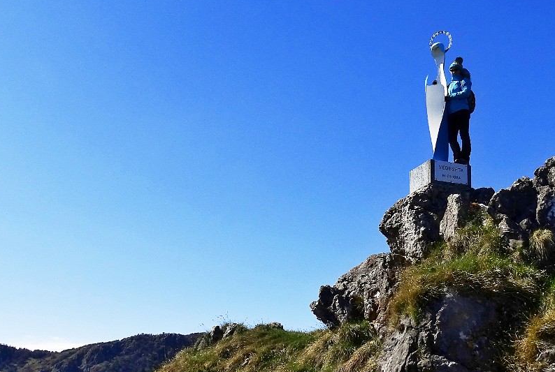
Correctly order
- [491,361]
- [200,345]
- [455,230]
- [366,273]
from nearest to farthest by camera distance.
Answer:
[491,361], [455,230], [366,273], [200,345]

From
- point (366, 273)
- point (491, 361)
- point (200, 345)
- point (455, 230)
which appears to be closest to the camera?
point (491, 361)

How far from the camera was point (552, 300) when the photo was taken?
7.82 m

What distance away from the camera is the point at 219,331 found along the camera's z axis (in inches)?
646

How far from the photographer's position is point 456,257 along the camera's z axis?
32.3 ft

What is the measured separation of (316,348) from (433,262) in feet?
10.4

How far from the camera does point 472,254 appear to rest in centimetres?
947

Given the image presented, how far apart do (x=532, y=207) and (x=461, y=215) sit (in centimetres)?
118

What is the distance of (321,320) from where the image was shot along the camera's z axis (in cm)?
1280

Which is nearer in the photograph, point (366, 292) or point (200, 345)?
point (366, 292)

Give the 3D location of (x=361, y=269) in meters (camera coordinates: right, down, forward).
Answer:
(1.83, 1.85, 12.88)

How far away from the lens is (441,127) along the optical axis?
43.7 ft

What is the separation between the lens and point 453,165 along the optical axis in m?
12.4

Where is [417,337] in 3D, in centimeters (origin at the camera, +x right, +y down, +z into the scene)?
(191, 207, 797)

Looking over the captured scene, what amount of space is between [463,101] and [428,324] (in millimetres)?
7007

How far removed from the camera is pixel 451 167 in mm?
12386

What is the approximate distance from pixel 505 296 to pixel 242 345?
812 cm

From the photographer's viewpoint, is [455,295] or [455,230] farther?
[455,230]

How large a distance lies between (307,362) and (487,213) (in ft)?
14.9

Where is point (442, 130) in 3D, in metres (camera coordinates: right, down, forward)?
(3.72, -1.24, 13.32)

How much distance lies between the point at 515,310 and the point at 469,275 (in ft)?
2.49

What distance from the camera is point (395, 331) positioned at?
861 centimetres

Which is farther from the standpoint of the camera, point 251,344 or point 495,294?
point 251,344
